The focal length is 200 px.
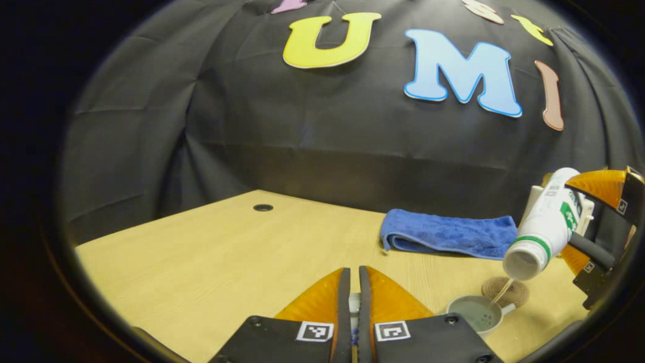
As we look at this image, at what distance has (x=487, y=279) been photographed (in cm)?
21.7

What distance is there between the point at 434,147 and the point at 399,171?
0.143m

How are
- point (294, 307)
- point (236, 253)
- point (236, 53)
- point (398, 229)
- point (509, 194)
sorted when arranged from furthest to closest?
point (236, 53), point (509, 194), point (398, 229), point (236, 253), point (294, 307)

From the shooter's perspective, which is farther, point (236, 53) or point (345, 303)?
point (236, 53)

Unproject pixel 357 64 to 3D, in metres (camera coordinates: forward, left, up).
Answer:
(0.571, -0.101, 0.463)

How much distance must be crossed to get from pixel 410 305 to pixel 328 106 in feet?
2.159

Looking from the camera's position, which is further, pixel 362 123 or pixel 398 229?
pixel 362 123

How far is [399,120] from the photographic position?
0.559 m

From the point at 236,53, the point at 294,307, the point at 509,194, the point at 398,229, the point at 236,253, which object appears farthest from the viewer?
the point at 236,53

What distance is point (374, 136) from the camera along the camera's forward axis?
594 mm

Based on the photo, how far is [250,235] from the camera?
0.411 meters

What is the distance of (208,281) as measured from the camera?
0.227 metres

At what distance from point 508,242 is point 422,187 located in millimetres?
333

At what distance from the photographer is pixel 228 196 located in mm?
807

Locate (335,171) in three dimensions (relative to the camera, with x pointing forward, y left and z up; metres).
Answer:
(0.657, -0.043, 0.036)

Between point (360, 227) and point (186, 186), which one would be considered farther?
point (186, 186)

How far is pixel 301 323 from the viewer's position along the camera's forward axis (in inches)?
2.51

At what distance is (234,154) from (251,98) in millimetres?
263

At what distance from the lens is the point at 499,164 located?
0.454m

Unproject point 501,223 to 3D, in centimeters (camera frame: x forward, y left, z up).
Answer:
(38.5, -50.5, -13.8)

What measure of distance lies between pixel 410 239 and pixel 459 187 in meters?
0.312

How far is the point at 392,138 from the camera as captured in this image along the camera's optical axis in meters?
0.575

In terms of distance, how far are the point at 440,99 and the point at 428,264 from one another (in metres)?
0.547
